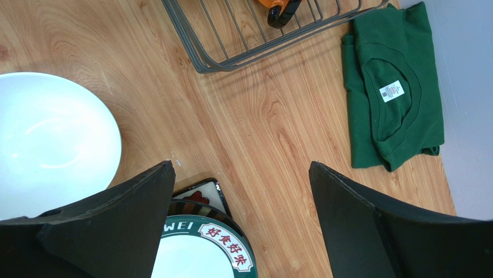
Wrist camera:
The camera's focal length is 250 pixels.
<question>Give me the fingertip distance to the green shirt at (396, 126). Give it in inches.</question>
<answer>approx. 15.4 inches</answer>
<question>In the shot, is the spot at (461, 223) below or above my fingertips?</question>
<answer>below</answer>
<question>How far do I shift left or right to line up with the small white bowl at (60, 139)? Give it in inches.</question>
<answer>left 7.2 inches</answer>
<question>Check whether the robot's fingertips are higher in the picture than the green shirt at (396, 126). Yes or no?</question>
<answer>no</answer>
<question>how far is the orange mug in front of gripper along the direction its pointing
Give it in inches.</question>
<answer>approx. 8.5 inches</answer>
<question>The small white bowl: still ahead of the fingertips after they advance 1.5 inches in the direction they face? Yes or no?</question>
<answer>yes</answer>
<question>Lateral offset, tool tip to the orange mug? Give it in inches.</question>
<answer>right 1.6 inches</answer>
